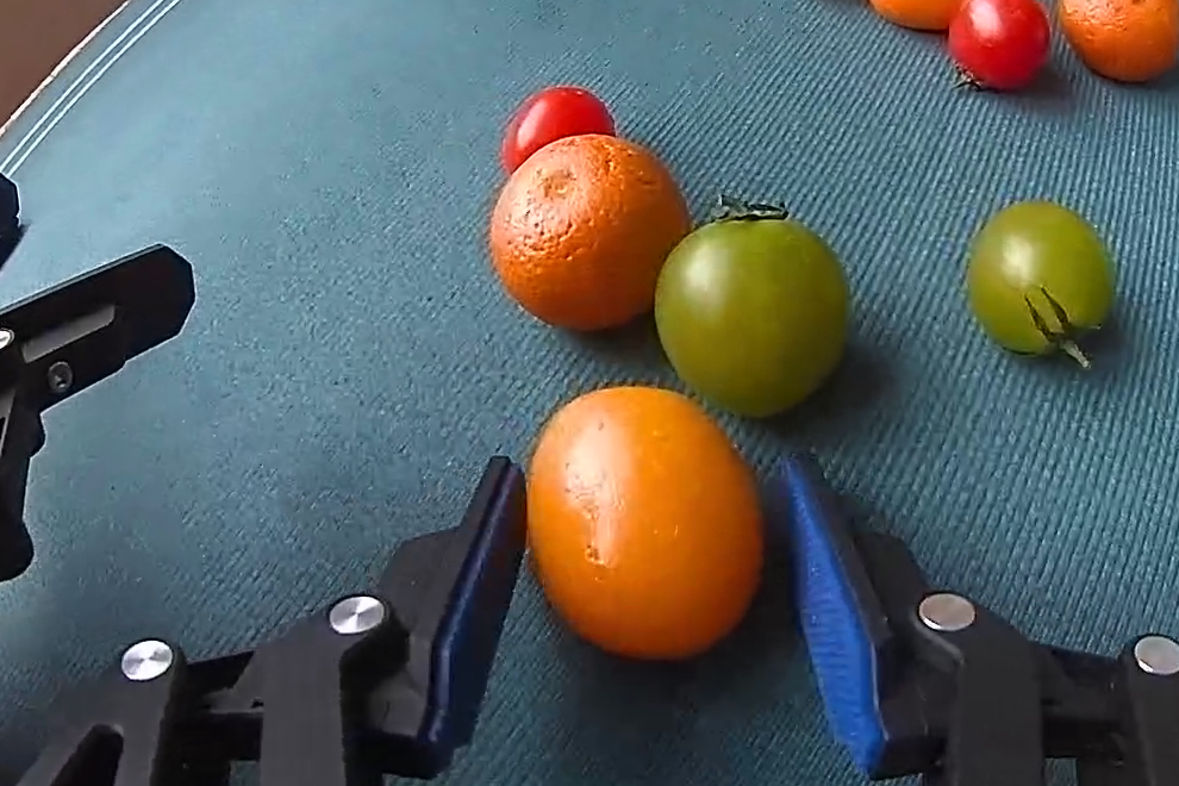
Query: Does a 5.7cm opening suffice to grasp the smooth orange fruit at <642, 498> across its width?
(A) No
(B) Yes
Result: (B) Yes
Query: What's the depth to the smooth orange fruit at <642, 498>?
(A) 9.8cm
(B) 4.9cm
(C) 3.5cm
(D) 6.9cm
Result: (A) 9.8cm
